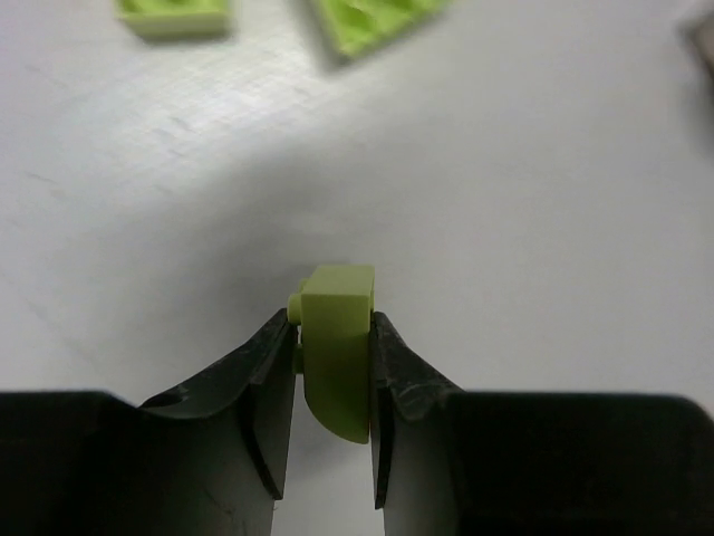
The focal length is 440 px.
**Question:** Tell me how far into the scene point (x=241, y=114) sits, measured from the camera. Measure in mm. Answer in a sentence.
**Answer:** Point (x=241, y=114) lies at roughly 161 mm from the camera.

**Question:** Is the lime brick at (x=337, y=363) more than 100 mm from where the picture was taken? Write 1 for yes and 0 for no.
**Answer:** 1

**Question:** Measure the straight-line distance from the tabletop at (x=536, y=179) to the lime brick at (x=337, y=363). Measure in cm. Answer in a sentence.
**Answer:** The distance separating the tabletop at (x=536, y=179) and the lime brick at (x=337, y=363) is roughly 12.8 cm.

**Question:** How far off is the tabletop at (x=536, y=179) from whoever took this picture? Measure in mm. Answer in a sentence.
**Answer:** The tabletop at (x=536, y=179) sits 193 mm from the camera.

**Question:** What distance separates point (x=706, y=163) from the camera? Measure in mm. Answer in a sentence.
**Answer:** The range from the camera to point (x=706, y=163) is 211 mm.

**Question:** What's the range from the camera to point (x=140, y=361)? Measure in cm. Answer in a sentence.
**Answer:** The estimated depth of point (x=140, y=361) from the camera is 17.5 cm.

